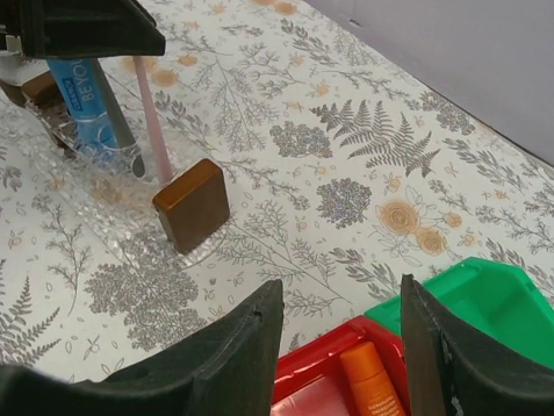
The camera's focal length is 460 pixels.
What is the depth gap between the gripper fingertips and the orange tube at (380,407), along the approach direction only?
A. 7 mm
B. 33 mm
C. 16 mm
B. 33 mm
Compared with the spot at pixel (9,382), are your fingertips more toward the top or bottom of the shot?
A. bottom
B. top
B. top
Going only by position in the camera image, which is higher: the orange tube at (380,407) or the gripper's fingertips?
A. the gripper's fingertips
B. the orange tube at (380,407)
A. the gripper's fingertips
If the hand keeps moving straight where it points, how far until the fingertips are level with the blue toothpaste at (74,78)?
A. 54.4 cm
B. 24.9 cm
B. 24.9 cm
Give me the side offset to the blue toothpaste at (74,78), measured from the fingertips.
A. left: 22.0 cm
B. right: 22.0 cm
A. left: 22.0 cm
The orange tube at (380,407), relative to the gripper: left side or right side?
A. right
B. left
A. right
